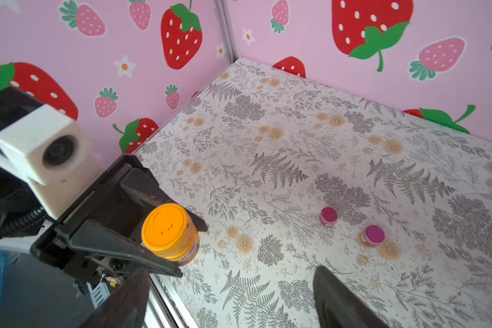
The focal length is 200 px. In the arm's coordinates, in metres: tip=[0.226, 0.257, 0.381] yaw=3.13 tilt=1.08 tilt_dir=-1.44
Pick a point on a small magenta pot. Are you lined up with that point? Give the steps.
Small magenta pot: at (327, 215)
Spot straight below the gripper: (276, 305)
Gap right in the picture ≈ 0.129 m
Gap up in the picture ≈ 0.152 m
Picture right, in the arm's axes = (cos(yaw), sin(yaw)) = (cos(3.13), sin(3.13)) = (-1.000, 0.012)
Picture up, in the arm's axes = (-sin(yaw), cos(yaw)) = (-0.012, -1.000)
Move = gap right × picture right + gap up × picture up = 0.129 × (-1.000, 0.012) + 0.152 × (-0.012, -1.000) = (-0.131, -0.150) m
New position = tip + move = (0.226, 0.257) + (-0.131, -0.150) = (0.095, 0.107) m
Length of the move = √((-0.131)² + (-0.150)²) = 0.199 m
Lined up (within 0.02 m)? 0.199 ≥ 0.02, so no
